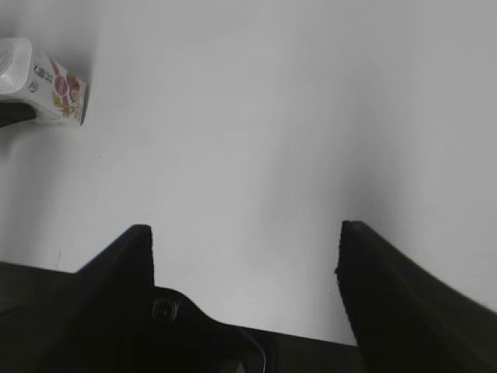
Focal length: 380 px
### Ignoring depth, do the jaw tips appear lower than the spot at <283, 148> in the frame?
Yes.

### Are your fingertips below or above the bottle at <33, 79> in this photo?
Below.

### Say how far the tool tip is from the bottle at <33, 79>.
Roughly 32.0cm.

